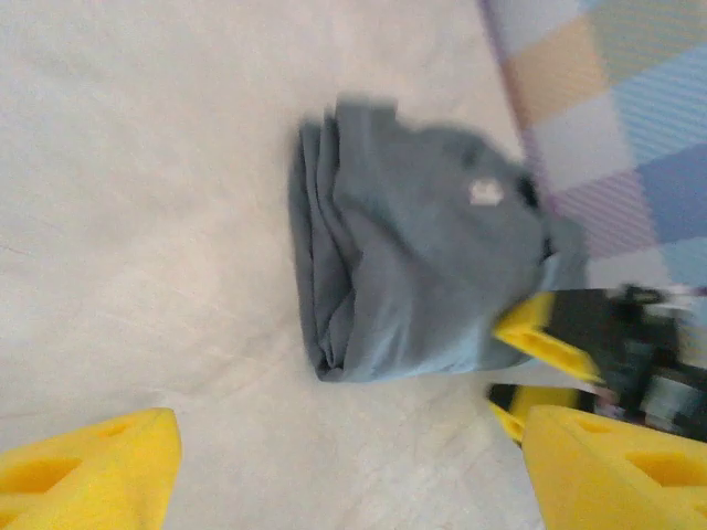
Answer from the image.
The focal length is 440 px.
Q: Tell me how far into the scene the surface at (581, 149) sits, measured from the camera. [centimetres] No need to be exact. Tell me briefly.
A: From the lens, the surface at (581, 149) is about 48 cm away.
Q: what depth is the small pale tag at pixel (483, 191) at
[centimetres] No need to be exact. Tell me briefly.
A: Measured from the camera, the small pale tag at pixel (483, 191) is 29 cm away.
Q: How far away does the surface at (126, 329) sit from the point where this was shot (centimetres)? No need to be exact. Tell me briefly.
A: The z-distance from the camera to the surface at (126, 329) is 18 cm.
